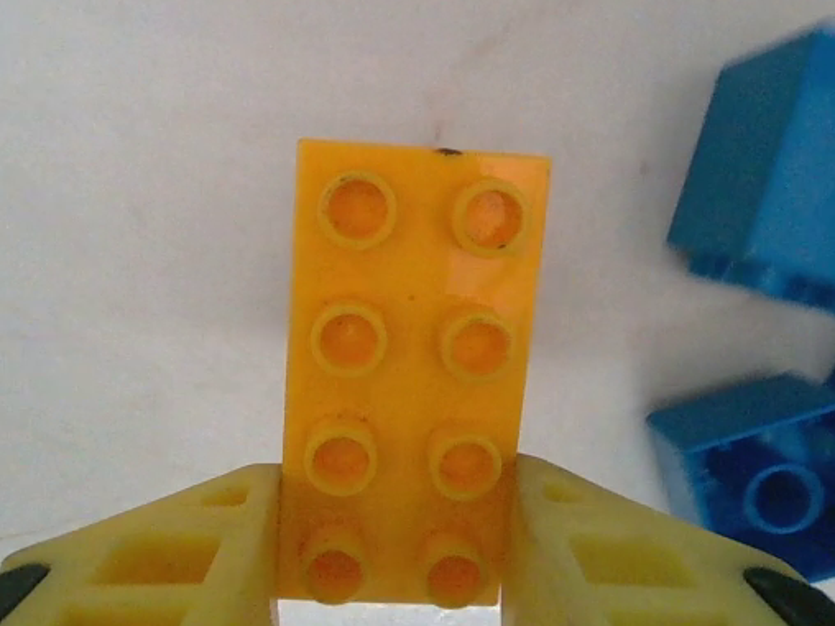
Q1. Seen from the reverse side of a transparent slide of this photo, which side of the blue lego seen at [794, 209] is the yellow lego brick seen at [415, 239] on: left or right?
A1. right

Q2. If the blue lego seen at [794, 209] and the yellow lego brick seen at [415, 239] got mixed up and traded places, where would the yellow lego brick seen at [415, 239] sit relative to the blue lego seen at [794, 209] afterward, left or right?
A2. right

